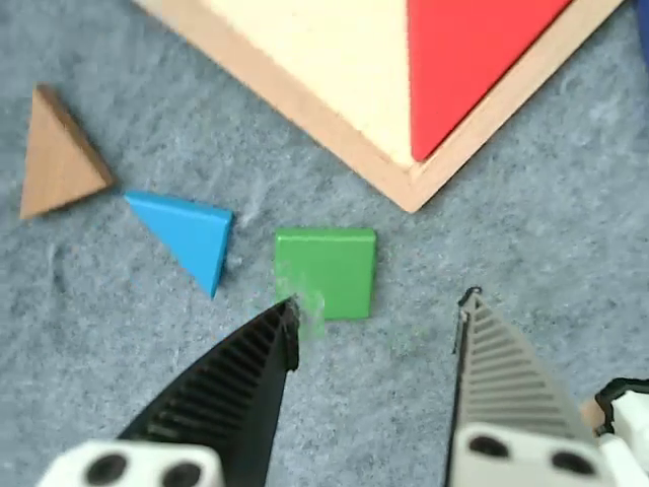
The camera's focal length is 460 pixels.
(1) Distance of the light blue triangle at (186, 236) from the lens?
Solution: Somewhere near 15.4 centimeters.
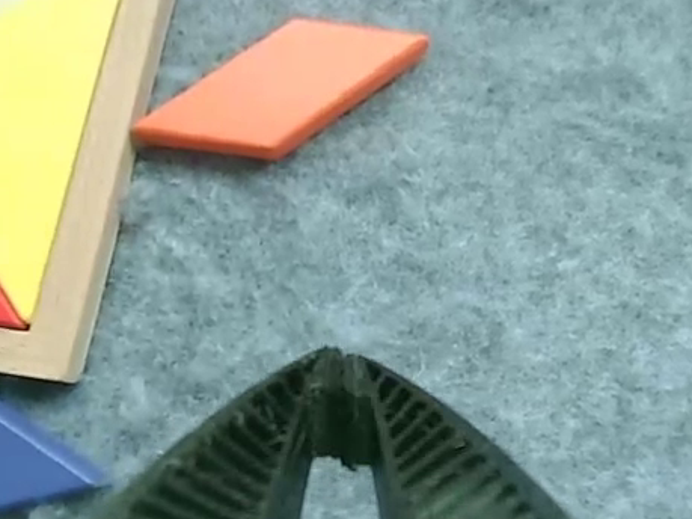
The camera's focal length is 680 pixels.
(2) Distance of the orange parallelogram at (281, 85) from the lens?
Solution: Somewhere near 16.5 centimeters.
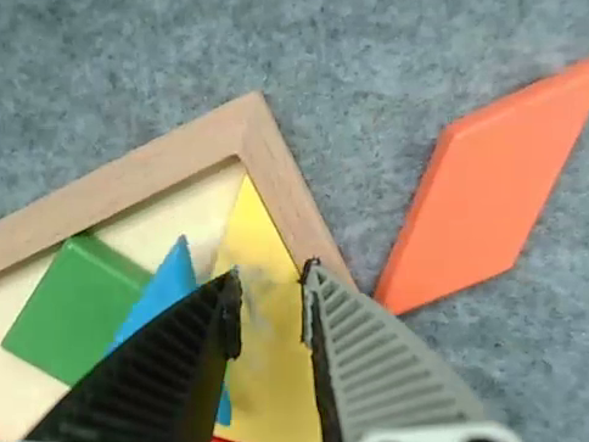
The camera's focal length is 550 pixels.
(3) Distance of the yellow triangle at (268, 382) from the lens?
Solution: Somewhere near 13.8 centimeters.
